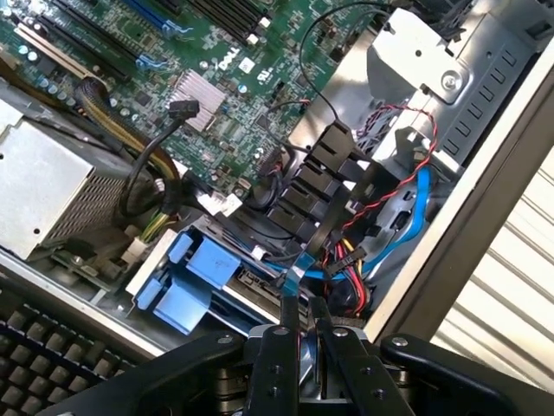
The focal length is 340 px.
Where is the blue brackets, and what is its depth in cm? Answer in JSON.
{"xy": [197, 271], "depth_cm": 20.3}
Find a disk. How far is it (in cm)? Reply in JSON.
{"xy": [249, 293], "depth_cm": 21.4}
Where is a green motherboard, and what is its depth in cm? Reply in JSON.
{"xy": [209, 52], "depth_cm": 33.6}
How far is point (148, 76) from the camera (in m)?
0.328
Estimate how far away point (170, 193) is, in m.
0.267
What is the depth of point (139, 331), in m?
0.198
